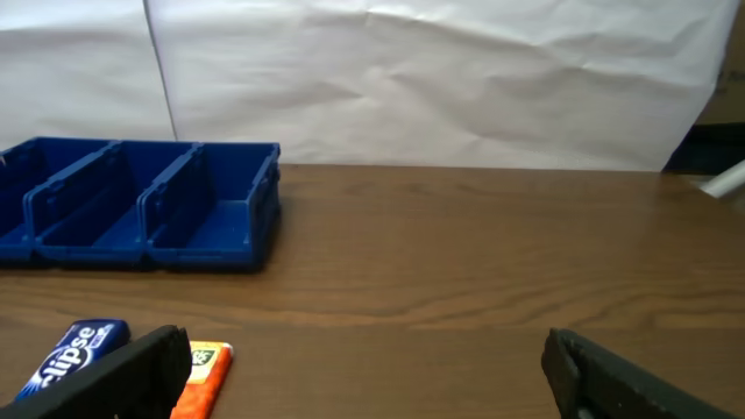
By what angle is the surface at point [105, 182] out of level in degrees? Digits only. 89
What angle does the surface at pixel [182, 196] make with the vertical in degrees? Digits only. 1
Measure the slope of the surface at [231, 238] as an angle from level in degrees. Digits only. 1
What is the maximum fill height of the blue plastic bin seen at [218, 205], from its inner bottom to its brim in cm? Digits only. 8.1
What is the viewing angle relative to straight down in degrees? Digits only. 60
